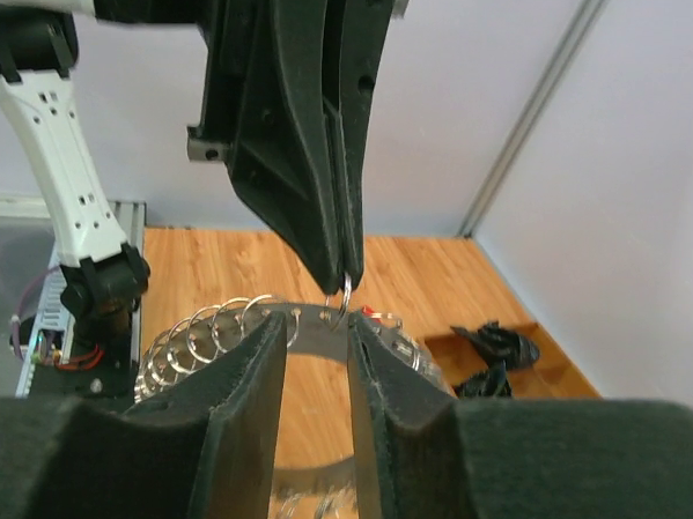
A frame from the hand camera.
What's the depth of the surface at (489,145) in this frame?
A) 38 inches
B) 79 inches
A
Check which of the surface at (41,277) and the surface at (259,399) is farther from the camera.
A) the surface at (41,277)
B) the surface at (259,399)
A
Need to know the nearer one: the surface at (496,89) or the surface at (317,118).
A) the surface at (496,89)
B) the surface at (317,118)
B
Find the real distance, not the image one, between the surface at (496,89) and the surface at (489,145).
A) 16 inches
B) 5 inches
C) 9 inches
B
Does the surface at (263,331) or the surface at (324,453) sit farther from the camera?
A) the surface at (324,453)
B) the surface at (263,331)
A
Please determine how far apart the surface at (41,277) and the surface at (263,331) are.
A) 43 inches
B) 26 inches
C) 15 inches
B
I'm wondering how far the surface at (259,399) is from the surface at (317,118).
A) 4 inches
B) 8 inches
A
